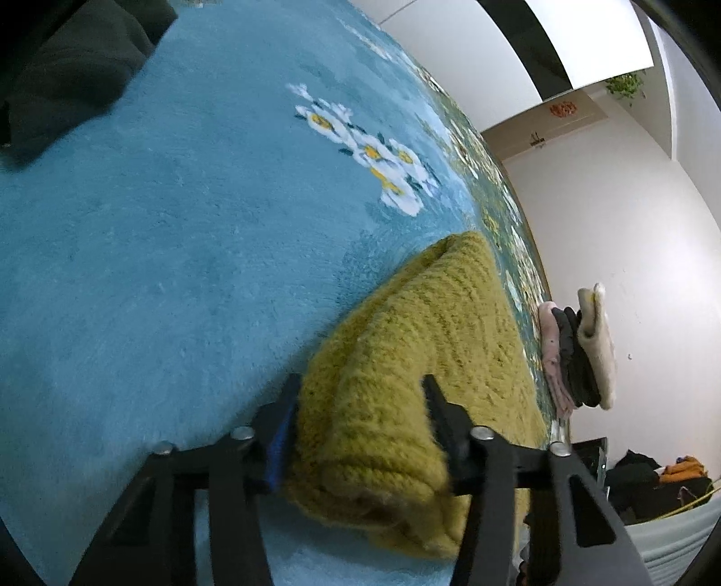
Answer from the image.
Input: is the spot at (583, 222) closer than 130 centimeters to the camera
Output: no
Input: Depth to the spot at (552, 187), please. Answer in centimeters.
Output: 206.5 centimeters
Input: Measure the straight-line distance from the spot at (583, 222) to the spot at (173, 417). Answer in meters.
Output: 2.827 meters
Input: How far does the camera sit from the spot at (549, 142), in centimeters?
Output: 209.8 centimeters
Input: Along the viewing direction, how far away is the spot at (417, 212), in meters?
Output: 0.269 meters
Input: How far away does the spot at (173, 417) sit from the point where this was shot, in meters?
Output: 0.082 meters
